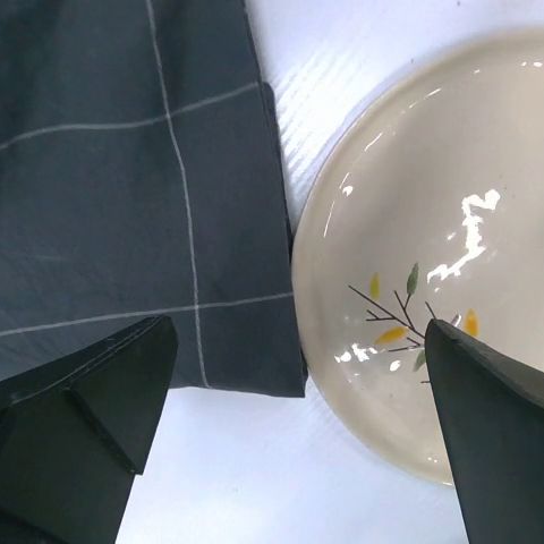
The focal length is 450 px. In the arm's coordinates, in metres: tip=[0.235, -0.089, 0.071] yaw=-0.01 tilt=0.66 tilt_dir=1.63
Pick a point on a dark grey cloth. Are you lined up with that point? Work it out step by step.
Dark grey cloth: pixel (92, 172)
Where the gripper would land if lowered straight down: (310, 282)
Error right in the image ≈ -0.101 m
Error up in the image ≈ 0.050 m
Image right, in the arm's axes = (cos(yaw), sin(yaw)) = (cos(-0.01), sin(-0.01)) = (1.000, -0.010)
Image up, in the arm's axes = (-sin(yaw), cos(yaw)) = (0.010, 1.000)
Move = error right * image right + error up * image up = -0.101 * (1.000, -0.010) + 0.050 * (0.010, 1.000) = (-0.101, 0.051) m
Goal = tip + move = (0.235, -0.089) + (-0.101, 0.051) = (0.134, -0.038) m
Length of the move = sqrt((-0.101)^2 + 0.051^2) = 0.113 m
Lined up (within 0.02 m)? 0.113 >= 0.02, so no
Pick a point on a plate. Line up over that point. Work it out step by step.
Plate: pixel (496, 193)
Where the gripper would land if lowered straight down: (310, 282)
Error right in the image ≈ 0.083 m
Error up in the image ≈ 0.042 m
Image right, in the arm's axes = (cos(yaw), sin(yaw)) = (cos(-0.01), sin(-0.01)) = (1.000, -0.010)
Image up, in the arm's axes = (-sin(yaw), cos(yaw)) = (0.010, 1.000)
Move = error right * image right + error up * image up = 0.083 * (1.000, -0.010) + 0.042 * (0.010, 1.000) = (0.083, 0.041) m
Goal = tip + move = (0.235, -0.089) + (0.083, 0.041) = (0.318, -0.048) m
Length of the move = sqrt(0.083^2 + 0.041^2) = 0.093 m
Already lined up (within 0.02 m)? 0.093 >= 0.02, so no
